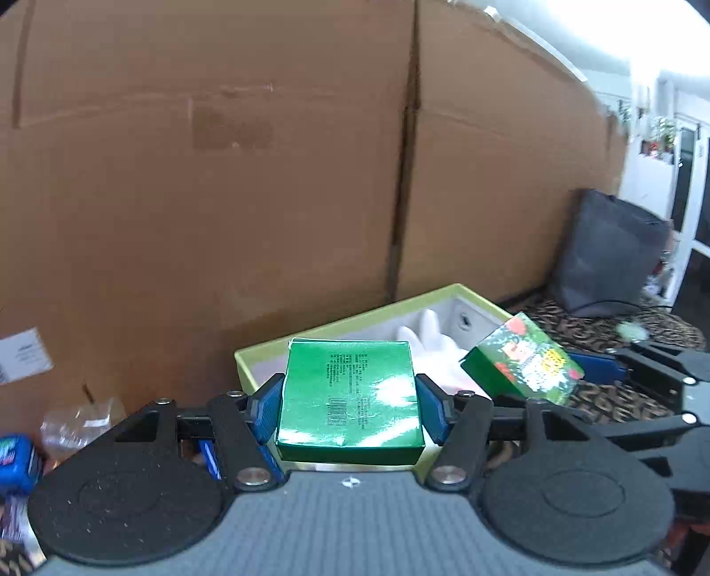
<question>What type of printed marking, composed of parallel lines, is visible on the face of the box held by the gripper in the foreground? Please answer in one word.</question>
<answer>Barcode</answer>
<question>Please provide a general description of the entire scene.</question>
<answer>A dark robotic gripper holds a glossy green box in the foreground, in front of an open white container with a lime-green rim. Another green box with a colourful printed design is held by a second gripper on the right. Large brown panels stand behind them, and a dark grey bag rests on a patterned surface to the right.</answer>
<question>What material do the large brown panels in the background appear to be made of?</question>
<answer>They appear to be made of cardboard.</answer>
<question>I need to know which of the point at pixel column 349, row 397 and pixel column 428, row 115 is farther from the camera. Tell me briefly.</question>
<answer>Pixel column 428, row 115, by depth.</answer>
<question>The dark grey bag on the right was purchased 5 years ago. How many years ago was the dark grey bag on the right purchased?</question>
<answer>The dark grey bag was purchased 5 years ago.</answer>
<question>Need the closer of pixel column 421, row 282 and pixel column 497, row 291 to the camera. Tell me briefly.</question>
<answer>Looks like pixel column 421, row 282.</answer>
